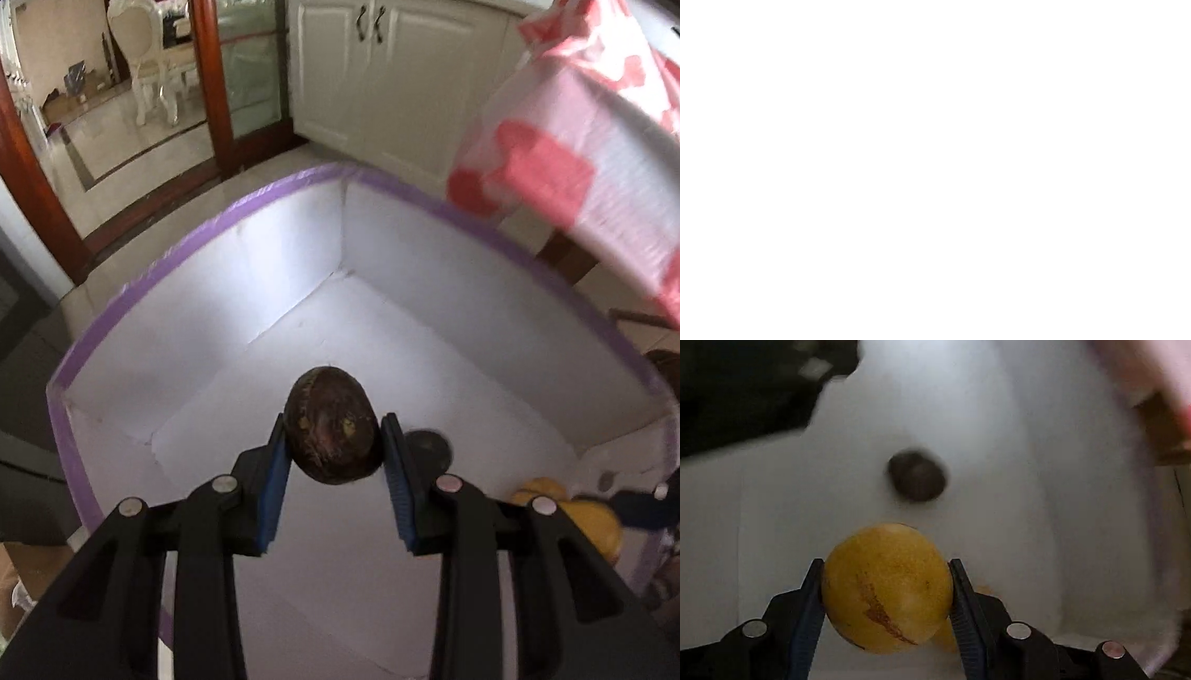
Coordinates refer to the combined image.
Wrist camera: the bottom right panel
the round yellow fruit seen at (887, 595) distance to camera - 0.092 m
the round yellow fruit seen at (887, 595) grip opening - 0.042 m
